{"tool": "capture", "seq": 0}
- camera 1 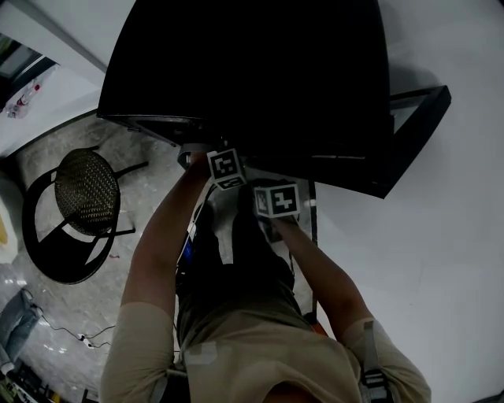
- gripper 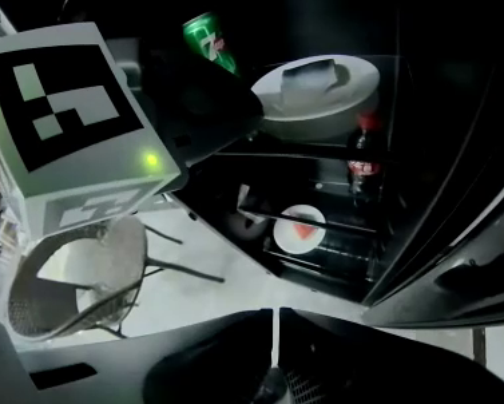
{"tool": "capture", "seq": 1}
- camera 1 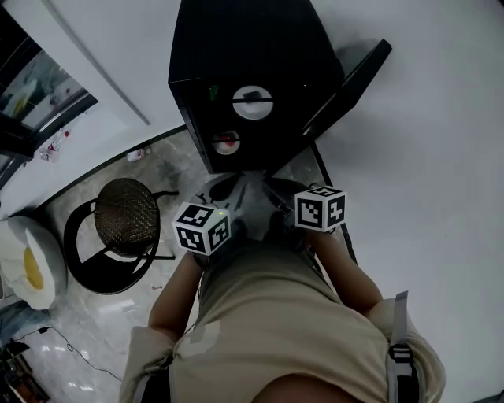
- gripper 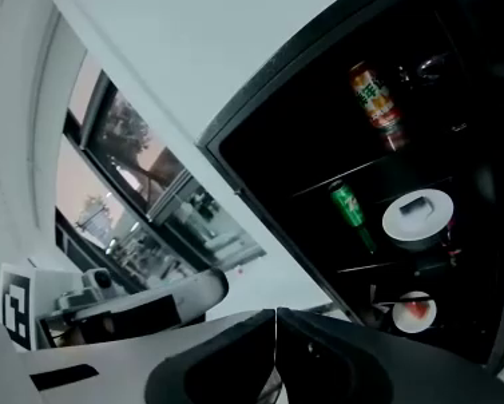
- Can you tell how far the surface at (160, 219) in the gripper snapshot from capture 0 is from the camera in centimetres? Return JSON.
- {"result_cm": 123.8}
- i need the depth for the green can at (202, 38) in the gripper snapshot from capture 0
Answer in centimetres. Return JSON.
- {"result_cm": 23.2}
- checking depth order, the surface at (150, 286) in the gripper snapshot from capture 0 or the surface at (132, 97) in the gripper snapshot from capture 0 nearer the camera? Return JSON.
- {"result": "surface at (132, 97) in the gripper snapshot from capture 0"}
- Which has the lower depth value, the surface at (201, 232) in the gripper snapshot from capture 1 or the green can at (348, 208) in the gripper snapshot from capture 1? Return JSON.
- {"result": "green can at (348, 208) in the gripper snapshot from capture 1"}
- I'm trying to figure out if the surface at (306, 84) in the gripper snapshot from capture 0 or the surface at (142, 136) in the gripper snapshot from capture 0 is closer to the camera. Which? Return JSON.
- {"result": "surface at (142, 136) in the gripper snapshot from capture 0"}
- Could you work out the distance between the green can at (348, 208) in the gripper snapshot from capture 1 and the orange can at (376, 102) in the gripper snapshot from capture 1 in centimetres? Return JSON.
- {"result_cm": 24.6}
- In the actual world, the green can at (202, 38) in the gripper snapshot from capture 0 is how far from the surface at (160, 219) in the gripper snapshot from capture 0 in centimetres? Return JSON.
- {"result_cm": 117.4}
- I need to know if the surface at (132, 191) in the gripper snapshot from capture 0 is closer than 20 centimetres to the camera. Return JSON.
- {"result": true}
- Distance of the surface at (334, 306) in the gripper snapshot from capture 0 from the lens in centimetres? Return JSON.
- {"result_cm": 59.7}
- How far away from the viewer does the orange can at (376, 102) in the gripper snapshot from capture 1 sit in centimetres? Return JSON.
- {"result_cm": 27.3}
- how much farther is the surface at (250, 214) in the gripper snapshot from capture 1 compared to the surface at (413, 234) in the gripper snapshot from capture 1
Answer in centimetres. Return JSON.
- {"result_cm": 47.1}
